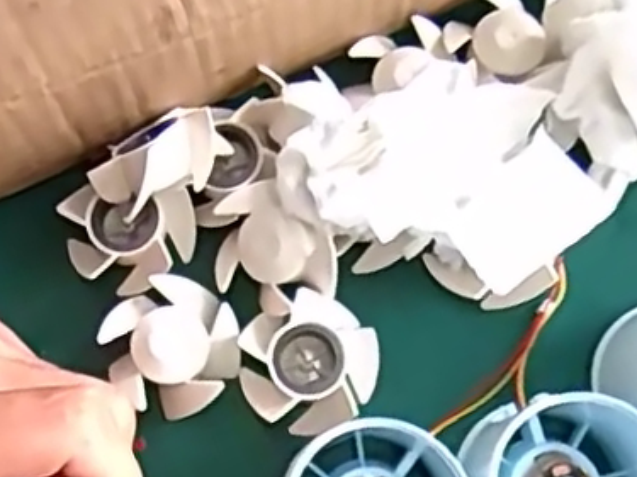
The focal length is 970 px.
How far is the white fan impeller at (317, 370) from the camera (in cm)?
30.7
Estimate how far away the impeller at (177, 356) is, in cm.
31.3
